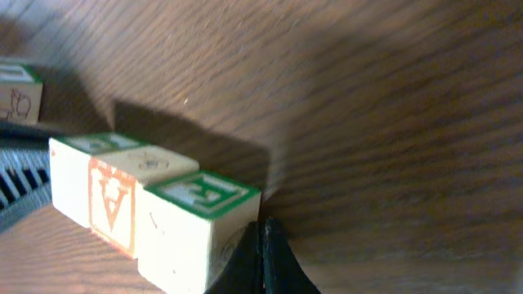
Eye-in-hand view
The gripper's remaining advance to be level with the block seen at <20, 82> is 8.7 cm.
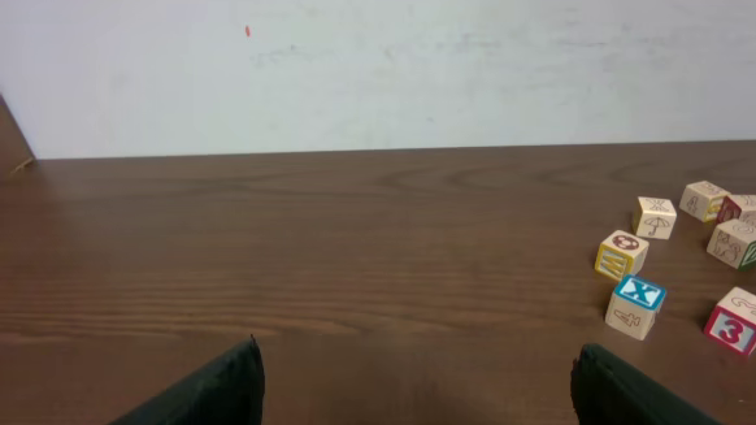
The gripper's remaining advance to be level with the wooden block seen at <621, 252> is 22.6 cm.
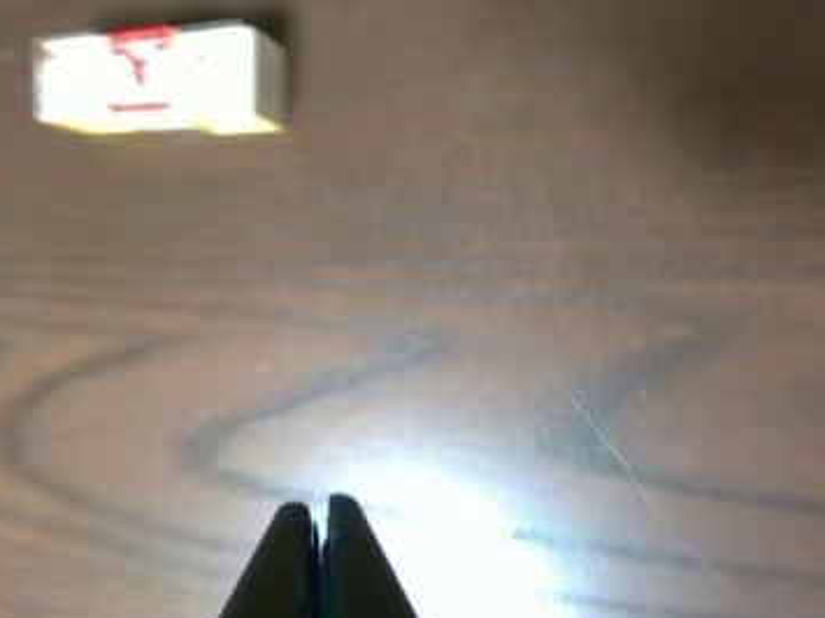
The gripper's remaining advance to be level with the block seen at <159, 77> is 20.0 cm.
